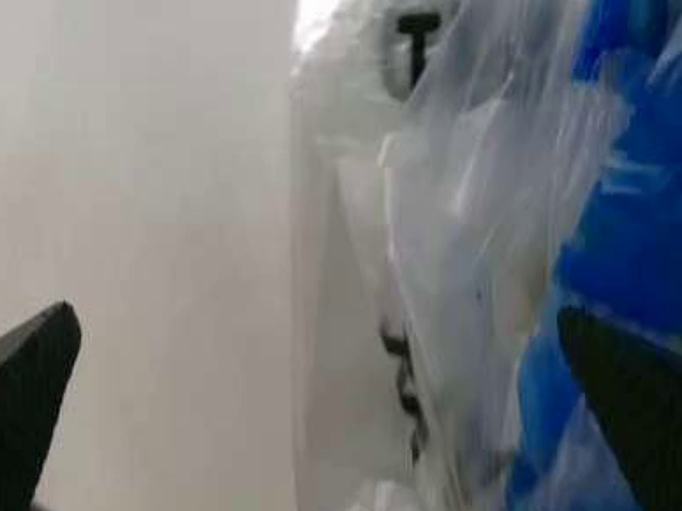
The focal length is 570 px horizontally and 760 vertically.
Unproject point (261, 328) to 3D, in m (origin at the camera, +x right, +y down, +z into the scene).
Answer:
(-0.056, 0.039, 0.400)

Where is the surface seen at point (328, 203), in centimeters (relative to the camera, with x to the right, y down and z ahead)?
(-0.7, -1.9, 29.2)

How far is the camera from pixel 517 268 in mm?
261

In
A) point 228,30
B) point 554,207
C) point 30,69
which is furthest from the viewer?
point 30,69

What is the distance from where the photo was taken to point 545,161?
0.251 metres

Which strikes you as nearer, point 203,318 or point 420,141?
point 420,141

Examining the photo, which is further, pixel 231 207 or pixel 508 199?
pixel 231 207

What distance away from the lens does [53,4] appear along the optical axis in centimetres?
42.2

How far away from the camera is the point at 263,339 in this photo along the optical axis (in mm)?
402

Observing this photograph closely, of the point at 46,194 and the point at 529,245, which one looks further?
the point at 46,194

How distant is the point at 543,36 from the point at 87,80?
0.329 meters

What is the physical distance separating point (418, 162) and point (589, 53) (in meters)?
0.073

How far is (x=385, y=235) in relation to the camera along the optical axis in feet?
0.936

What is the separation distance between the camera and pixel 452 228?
10.68 inches

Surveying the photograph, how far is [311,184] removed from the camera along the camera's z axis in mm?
293

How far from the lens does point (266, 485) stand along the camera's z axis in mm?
437

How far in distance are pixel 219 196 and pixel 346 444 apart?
15.7 cm

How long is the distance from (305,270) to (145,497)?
1.064ft

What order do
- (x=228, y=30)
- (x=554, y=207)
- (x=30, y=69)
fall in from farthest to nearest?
1. (x=30, y=69)
2. (x=228, y=30)
3. (x=554, y=207)

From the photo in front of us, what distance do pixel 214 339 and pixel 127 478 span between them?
194mm

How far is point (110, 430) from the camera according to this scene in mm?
526

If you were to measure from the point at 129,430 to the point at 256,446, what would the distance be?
6.11 inches

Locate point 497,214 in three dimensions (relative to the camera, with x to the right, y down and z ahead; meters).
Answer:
(0.067, -0.013, 0.263)
